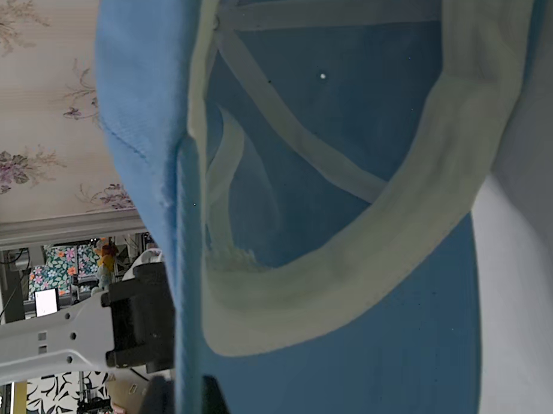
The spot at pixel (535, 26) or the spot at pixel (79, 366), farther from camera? I'd go with the spot at pixel (79, 366).
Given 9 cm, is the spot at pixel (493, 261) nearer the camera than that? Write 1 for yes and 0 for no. 0
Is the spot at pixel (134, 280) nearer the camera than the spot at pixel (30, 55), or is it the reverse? The spot at pixel (134, 280) is closer to the camera.
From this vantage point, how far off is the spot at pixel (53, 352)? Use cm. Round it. Maybe 34 cm.
